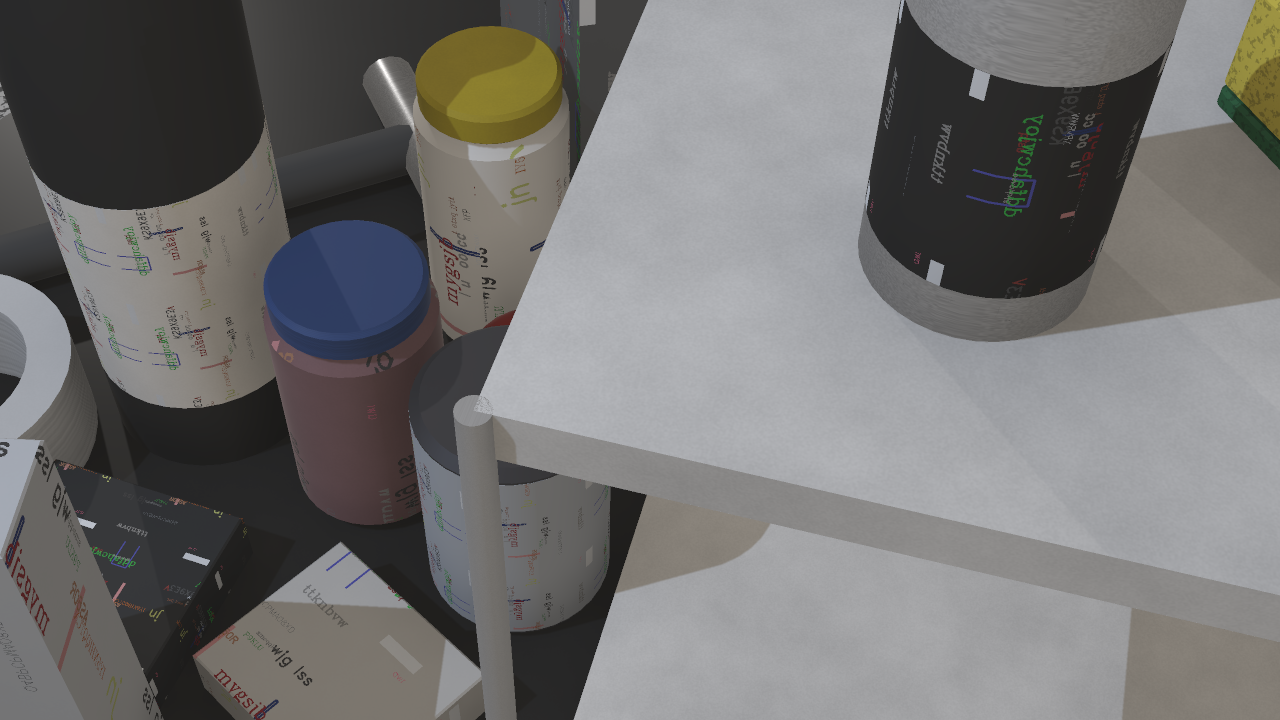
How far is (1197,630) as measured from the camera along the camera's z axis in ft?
2.118

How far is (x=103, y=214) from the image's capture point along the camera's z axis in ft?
1.935

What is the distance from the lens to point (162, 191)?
58.4cm

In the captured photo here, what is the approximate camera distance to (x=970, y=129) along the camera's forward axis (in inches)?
13.11

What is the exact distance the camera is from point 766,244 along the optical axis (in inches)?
15.60

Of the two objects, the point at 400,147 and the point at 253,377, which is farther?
the point at 400,147

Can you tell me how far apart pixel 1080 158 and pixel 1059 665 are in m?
0.347

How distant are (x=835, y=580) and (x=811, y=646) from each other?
32 mm

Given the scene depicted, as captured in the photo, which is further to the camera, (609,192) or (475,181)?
(475,181)

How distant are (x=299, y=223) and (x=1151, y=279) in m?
0.503

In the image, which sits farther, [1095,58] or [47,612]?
[47,612]

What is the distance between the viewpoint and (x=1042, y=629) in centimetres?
64.4

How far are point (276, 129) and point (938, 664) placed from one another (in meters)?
0.438

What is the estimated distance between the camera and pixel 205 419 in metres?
0.682

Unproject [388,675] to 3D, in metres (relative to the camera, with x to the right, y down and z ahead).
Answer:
(-0.094, 0.118, 0.614)

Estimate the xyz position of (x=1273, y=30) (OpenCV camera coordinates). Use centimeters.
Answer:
(15.6, -8.1, 40.3)

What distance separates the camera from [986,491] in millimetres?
351
